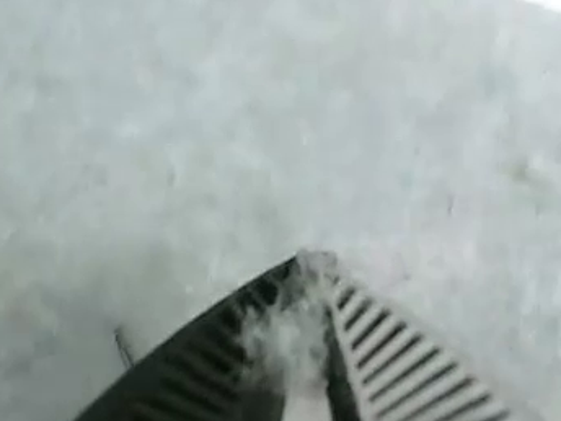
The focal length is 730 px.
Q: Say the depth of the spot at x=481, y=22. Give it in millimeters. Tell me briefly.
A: The distance from the camera to the spot at x=481, y=22 is 453 mm.
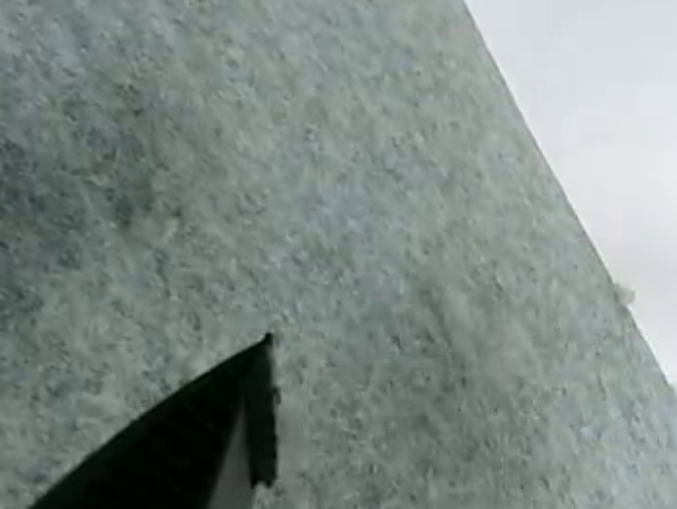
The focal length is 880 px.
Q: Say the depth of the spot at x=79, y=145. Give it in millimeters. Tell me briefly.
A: The distance from the camera to the spot at x=79, y=145 is 229 mm.
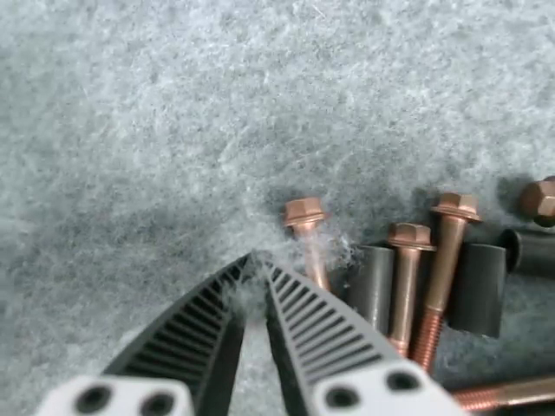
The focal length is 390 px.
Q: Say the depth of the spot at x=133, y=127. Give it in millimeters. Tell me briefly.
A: The distance from the camera to the spot at x=133, y=127 is 168 mm.
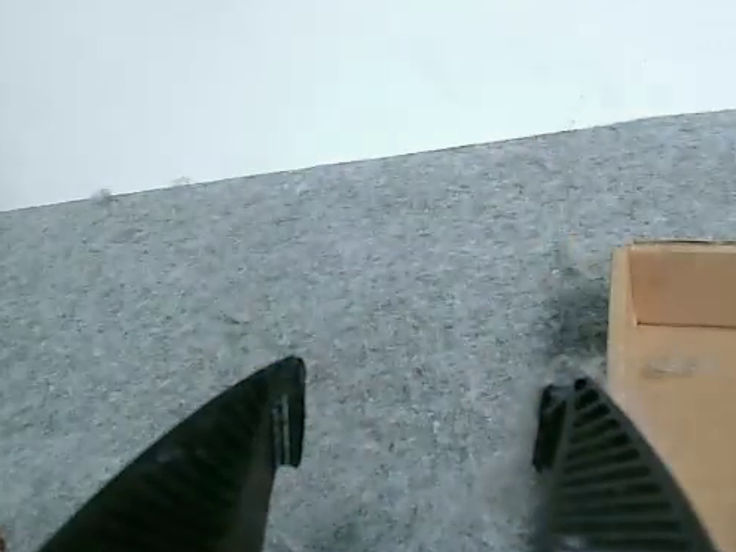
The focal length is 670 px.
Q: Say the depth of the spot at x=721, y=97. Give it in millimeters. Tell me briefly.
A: The distance from the camera to the spot at x=721, y=97 is 422 mm.
